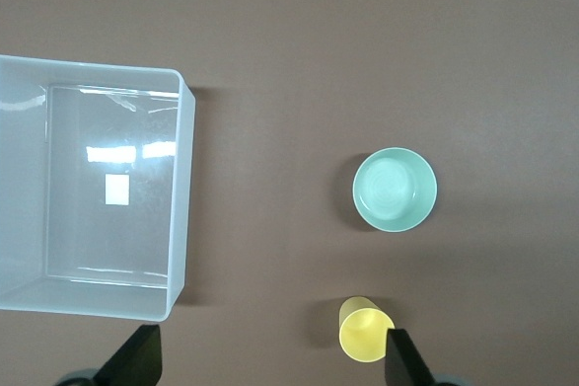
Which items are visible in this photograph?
A translucent plastic bin, a bowl, a yellow cup and two dark gripper fingers are visible on a brown surface.

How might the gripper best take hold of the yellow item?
Grip its opposite sides gently

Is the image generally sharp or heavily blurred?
Generally sharp

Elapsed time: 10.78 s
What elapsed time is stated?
10.78 s

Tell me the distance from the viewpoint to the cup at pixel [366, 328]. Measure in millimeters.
About 563 mm

